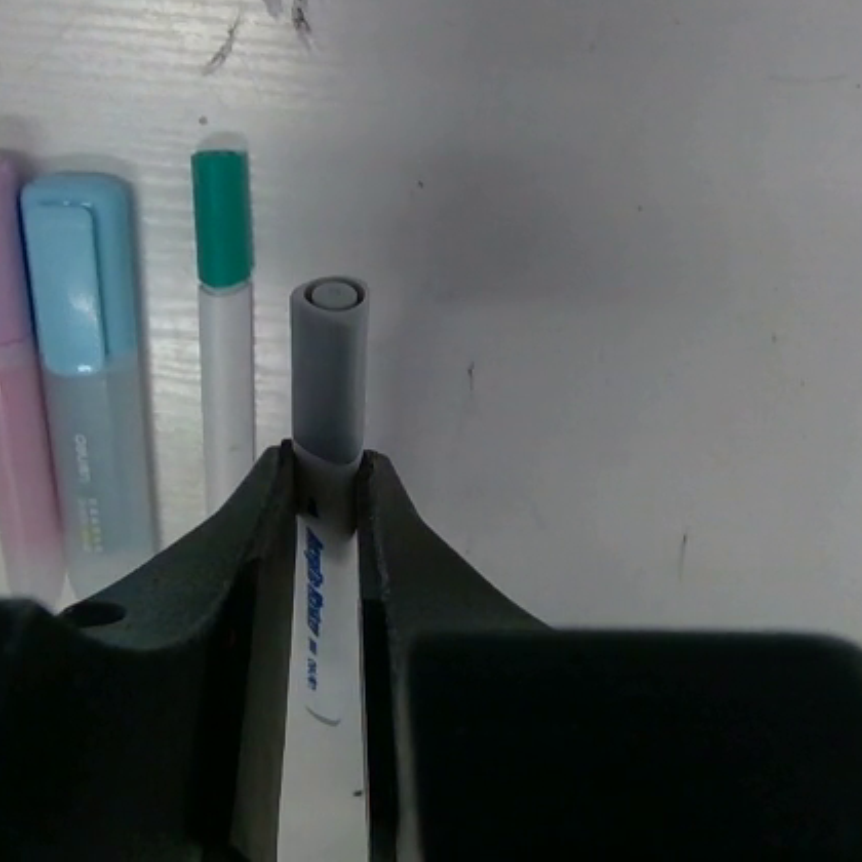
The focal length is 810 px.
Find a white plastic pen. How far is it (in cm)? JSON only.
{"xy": [224, 224], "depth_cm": 18.9}
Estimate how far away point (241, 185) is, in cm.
18.9
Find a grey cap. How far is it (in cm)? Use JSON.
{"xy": [329, 306], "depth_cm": 13.0}
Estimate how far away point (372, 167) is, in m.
0.192
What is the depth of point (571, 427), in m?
0.221
